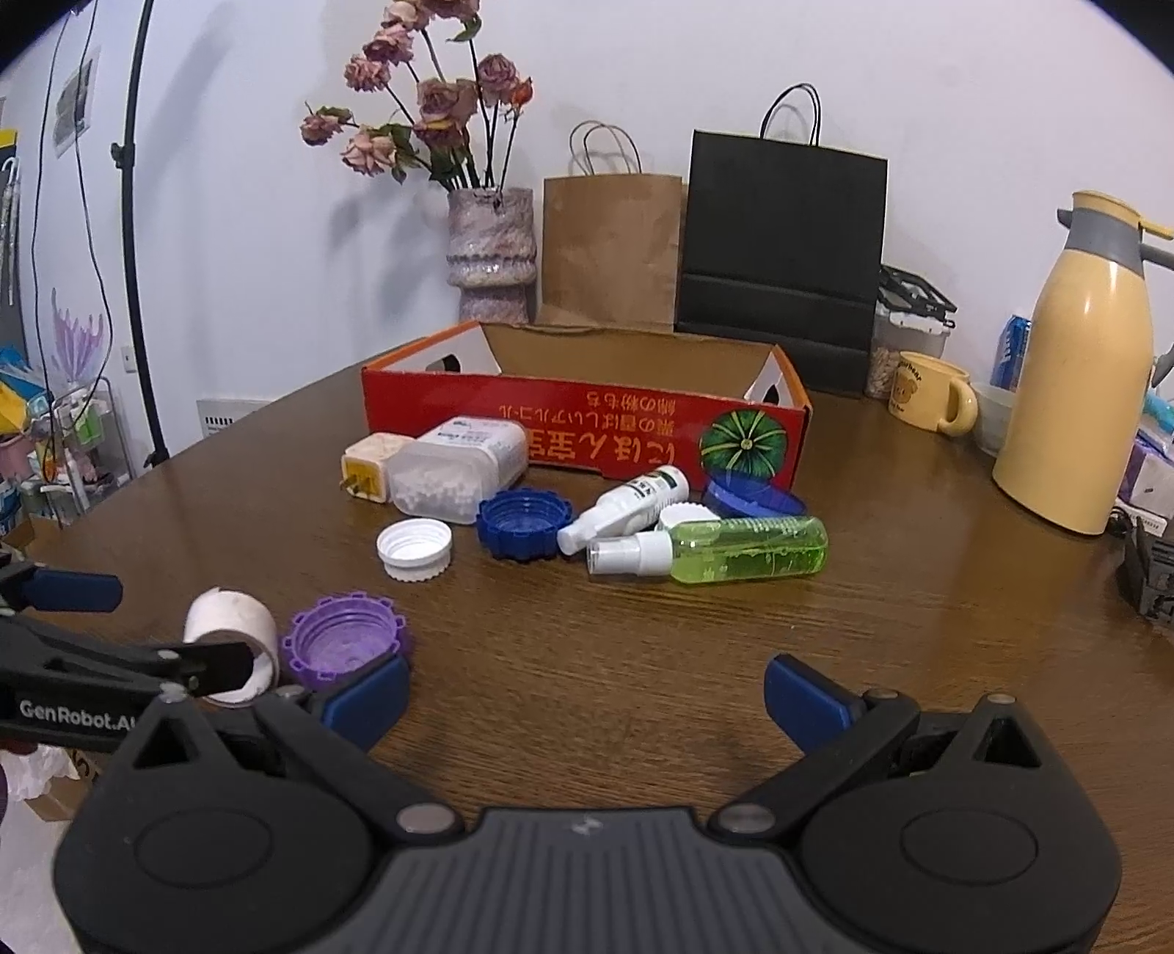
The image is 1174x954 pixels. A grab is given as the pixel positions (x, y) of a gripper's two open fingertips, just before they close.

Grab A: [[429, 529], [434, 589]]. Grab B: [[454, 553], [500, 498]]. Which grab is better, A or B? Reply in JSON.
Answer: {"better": "A", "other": "finger_hits_object"}

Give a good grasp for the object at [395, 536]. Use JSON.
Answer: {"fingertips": [[362, 541], [476, 582]]}

